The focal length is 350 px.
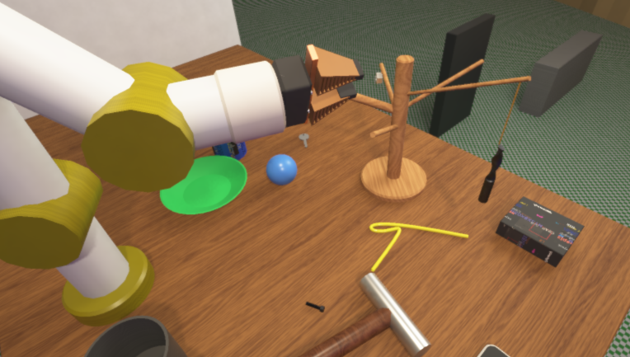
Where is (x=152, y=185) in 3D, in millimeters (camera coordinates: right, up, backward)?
(-147, -7, -316)

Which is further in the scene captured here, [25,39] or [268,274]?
[268,274]

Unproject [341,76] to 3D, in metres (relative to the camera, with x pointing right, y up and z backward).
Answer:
(0.025, 0.097, -0.330)

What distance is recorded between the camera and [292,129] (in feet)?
2.58

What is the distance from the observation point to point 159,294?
19.67 inches

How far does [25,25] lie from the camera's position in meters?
0.27

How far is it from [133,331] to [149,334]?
0.78 inches

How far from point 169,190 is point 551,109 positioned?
243.1cm

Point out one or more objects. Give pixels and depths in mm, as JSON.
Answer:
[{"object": "box", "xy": [539, 230], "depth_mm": 499}, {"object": "hammer", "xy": [364, 332], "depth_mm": 415}, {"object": "ball", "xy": [281, 170], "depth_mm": 613}]

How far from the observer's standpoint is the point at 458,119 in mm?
2149

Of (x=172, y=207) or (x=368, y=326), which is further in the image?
(x=172, y=207)

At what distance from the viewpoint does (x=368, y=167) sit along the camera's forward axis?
2.132ft

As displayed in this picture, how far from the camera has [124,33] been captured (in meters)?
0.97

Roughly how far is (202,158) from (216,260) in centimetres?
23.7

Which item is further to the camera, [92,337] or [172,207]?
[172,207]

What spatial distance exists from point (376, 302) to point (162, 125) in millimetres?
328

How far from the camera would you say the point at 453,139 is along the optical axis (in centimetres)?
206.5

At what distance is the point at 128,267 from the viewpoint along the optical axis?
1.616ft
